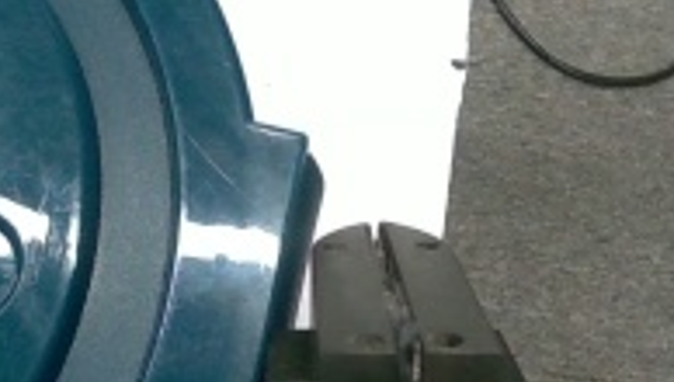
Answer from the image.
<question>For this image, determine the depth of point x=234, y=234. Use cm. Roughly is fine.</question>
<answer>~10 centimeters.</answer>
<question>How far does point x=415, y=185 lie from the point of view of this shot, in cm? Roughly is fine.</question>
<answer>~17 centimeters.</answer>
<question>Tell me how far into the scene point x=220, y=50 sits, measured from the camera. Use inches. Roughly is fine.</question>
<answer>~4 inches.</answer>
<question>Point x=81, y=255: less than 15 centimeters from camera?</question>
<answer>Yes.</answer>
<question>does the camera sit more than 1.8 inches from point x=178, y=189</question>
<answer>Yes.</answer>
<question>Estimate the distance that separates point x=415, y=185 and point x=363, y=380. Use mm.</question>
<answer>~100 millimeters.</answer>
